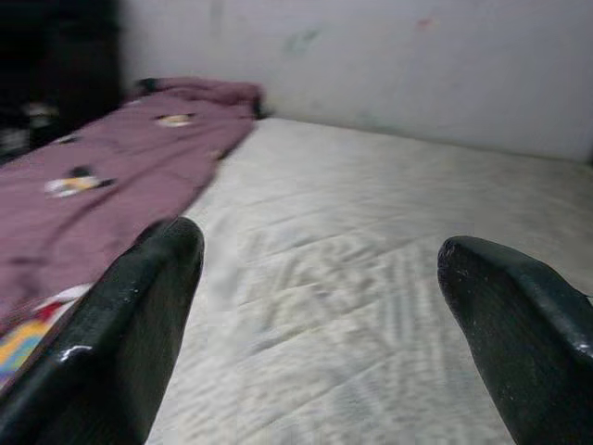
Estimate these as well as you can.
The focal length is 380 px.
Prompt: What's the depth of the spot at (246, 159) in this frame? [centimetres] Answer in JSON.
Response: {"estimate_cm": 105.4}

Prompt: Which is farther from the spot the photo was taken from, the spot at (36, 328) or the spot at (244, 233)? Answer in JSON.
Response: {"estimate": "spot at (244, 233)"}

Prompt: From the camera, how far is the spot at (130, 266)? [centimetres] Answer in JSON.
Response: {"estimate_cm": 7.0}

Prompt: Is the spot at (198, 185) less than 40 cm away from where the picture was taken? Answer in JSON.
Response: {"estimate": false}

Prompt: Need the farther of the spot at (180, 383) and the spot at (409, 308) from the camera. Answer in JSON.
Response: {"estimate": "spot at (409, 308)"}

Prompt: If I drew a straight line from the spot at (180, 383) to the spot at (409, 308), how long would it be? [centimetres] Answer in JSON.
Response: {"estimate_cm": 36.5}

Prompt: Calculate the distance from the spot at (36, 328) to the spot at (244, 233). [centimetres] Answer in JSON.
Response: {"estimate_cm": 37.2}

